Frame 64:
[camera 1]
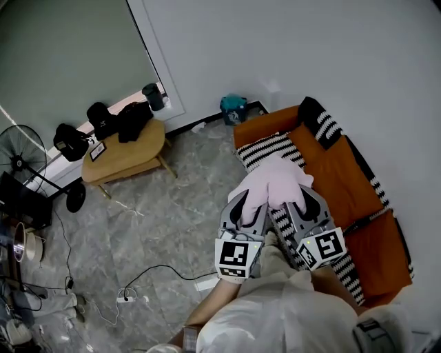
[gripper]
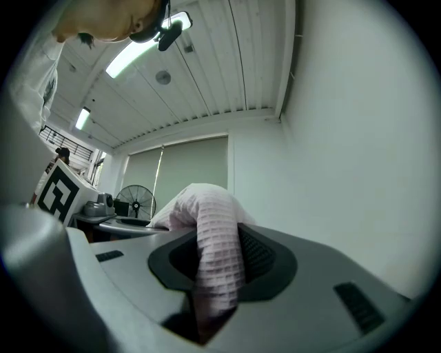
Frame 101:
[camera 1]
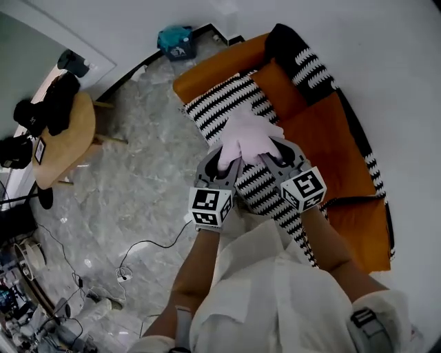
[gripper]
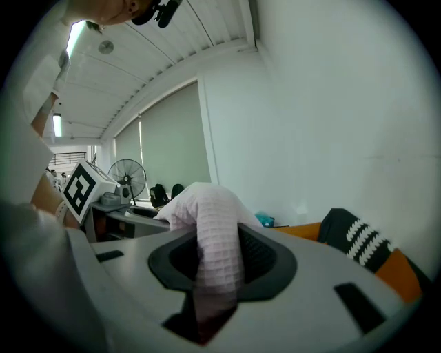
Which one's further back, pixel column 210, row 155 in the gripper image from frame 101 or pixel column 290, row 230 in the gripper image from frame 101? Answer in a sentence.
Pixel column 210, row 155 in the gripper image from frame 101 is the farther one.

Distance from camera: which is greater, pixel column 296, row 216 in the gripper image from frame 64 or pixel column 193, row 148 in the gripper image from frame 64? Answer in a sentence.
That's pixel column 193, row 148 in the gripper image from frame 64.

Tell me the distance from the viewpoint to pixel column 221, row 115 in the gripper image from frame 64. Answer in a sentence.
That's 1.95 m.

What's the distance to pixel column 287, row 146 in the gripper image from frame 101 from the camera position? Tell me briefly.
Roughly 1.04 m from the viewpoint.

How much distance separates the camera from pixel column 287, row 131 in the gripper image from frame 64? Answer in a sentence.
Its depth is about 1.53 m.

